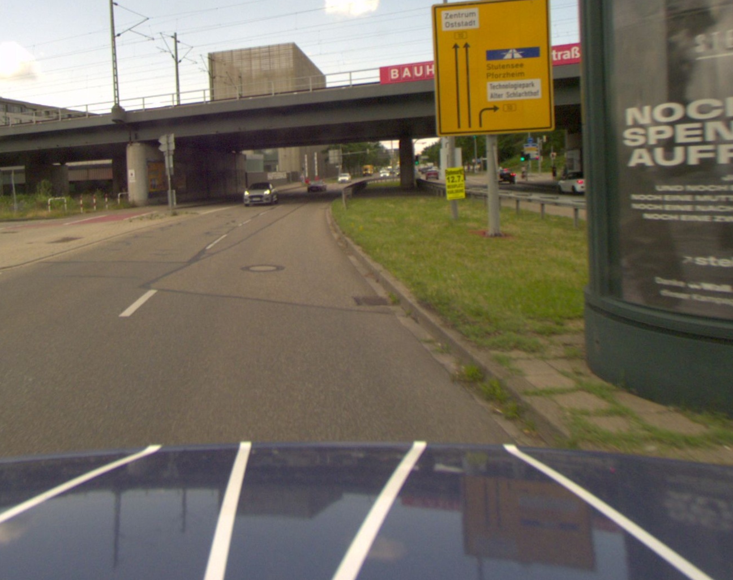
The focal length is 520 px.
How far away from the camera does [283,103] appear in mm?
30077

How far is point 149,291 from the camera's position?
25.2ft

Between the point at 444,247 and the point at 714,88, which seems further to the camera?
the point at 444,247

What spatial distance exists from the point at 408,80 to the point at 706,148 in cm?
2762

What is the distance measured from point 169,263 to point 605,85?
8806 mm

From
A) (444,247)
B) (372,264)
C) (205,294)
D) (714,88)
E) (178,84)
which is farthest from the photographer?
(178,84)

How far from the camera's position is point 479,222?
16.3m

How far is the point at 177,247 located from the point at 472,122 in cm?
767

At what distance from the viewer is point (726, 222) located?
128 inches

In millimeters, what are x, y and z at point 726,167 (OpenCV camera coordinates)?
(1860, -690, 3205)

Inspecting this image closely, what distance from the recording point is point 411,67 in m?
28.4

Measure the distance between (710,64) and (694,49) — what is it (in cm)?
12

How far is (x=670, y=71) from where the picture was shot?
3.19 meters

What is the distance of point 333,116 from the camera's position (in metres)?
31.8

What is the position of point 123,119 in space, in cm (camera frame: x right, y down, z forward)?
(-1689, -1146, 3189)

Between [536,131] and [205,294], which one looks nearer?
[205,294]

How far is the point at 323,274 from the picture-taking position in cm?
922

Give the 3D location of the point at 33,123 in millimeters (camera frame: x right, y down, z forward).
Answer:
(-26676, -12819, 35167)

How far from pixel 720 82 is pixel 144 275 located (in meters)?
8.29

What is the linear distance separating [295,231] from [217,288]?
29.0 ft

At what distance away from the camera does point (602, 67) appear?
11.4 ft

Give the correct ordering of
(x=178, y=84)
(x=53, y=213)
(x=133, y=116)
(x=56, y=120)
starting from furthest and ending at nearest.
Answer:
(x=178, y=84)
(x=56, y=120)
(x=133, y=116)
(x=53, y=213)

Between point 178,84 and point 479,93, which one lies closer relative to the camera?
point 479,93
